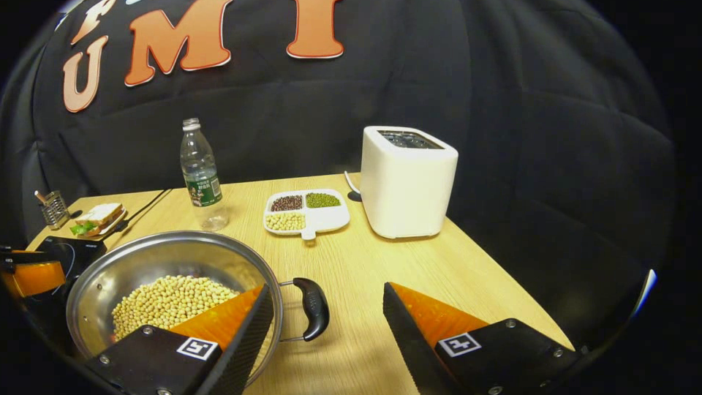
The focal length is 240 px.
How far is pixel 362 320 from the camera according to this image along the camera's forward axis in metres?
0.236

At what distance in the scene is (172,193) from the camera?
1.690 ft

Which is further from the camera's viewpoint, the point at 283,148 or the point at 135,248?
the point at 283,148

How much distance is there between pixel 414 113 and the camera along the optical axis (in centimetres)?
69.7

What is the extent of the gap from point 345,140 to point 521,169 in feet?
1.890

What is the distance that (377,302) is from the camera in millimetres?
263

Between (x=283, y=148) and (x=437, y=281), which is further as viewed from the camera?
(x=283, y=148)

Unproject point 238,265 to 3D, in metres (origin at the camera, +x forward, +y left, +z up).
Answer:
(0.233, 0.126, -0.090)

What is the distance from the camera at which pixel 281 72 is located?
1.738 ft

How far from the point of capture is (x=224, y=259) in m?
0.240

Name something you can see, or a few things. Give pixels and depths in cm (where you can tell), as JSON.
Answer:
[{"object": "cooktop", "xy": [74, 251]}, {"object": "beans", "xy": [166, 299], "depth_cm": 19.1}, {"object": "bottle", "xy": [200, 175], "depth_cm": 33.5}]

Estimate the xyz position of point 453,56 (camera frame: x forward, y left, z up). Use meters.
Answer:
(0.613, -0.378, 0.542)

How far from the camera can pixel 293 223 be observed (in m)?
0.402

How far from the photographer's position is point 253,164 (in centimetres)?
64.2

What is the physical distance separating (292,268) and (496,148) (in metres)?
0.735

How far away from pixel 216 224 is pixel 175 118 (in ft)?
1.350

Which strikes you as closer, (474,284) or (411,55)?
(474,284)

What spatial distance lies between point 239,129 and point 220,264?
1.581ft
